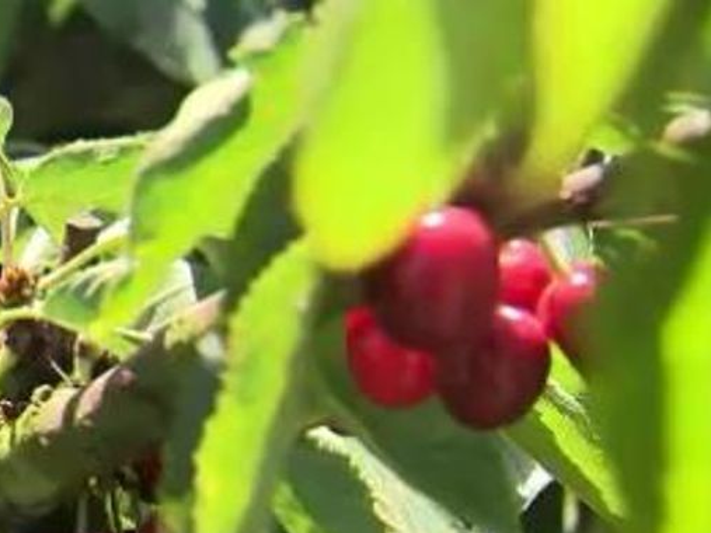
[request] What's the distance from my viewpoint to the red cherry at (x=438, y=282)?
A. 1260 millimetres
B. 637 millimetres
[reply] B
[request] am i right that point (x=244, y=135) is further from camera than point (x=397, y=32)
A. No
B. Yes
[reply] B
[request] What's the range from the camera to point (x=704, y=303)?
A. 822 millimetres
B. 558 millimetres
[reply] B
